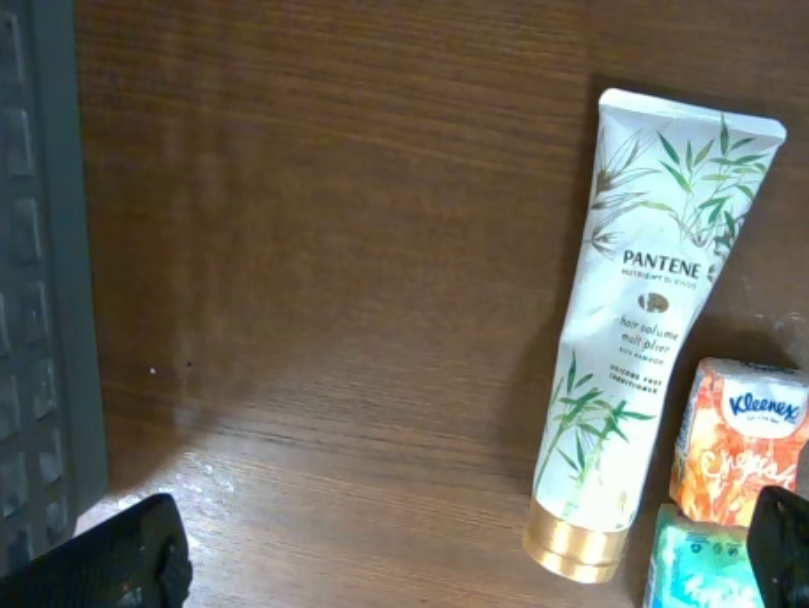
[request] Which half of the picture would contain the Pantene tube, left or right, after a flip that keeps the left and right edges where they are?
[reply] Right.
[request] The Pantene tube would linger in the frame longest under a pan in which direction, left or right?
[reply] Right.
[request] Poking the green packet at x=703, y=601 so it moves away from the image's vertical centre line: left or right side?
[reply] Left.
[request] If a hook dragged the green packet at x=703, y=601 horizontally until it reached the nearer side edge of the picture, would it move right or left?
[reply] Right.
